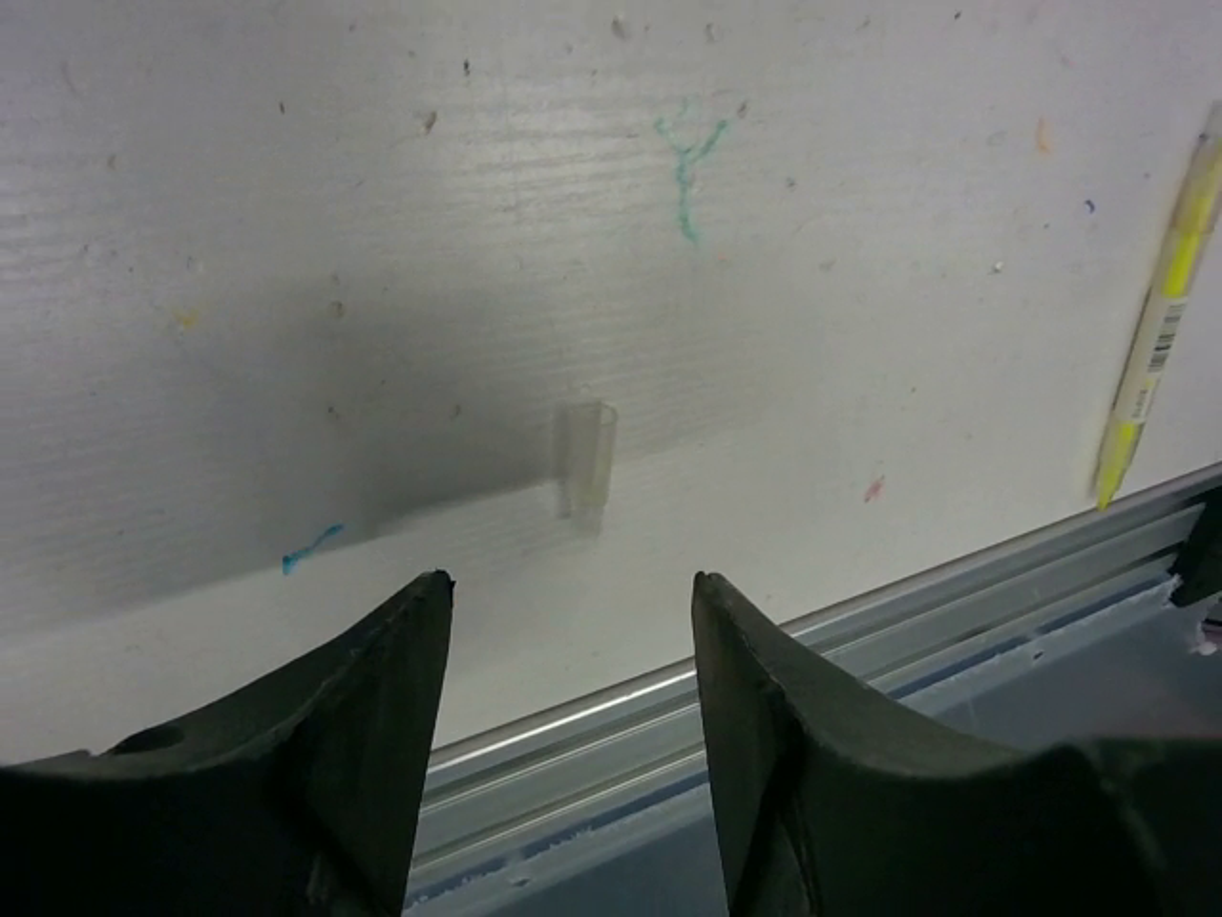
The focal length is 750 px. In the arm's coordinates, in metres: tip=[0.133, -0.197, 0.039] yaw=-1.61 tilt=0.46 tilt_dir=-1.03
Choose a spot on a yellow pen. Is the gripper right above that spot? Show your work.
Yellow pen: at (1194, 218)
Going straight down, the gripper lands at: (530, 493)
Error right in the image ≈ 0.203 m
Error up in the image ≈ 0.045 m
Image right, in the arm's axes = (cos(yaw), sin(yaw)) = (cos(-1.61), sin(-1.61)) = (-0.039, -0.999)
Image up, in the arm's axes = (-sin(yaw), cos(yaw)) = (0.999, -0.039)
Move = error right × image right + error up × image up = 0.203 × (-0.039, -0.999) + 0.045 × (0.999, -0.039) = (0.037, -0.205) m
Target = tip + move = (0.133, -0.197) + (0.037, -0.205) = (0.170, -0.402) m
Length of the move = √(0.037² + (-0.205)²) = 0.208 m
Lined up (within 0.02 m)? 0.208 ≥ 0.02, so no
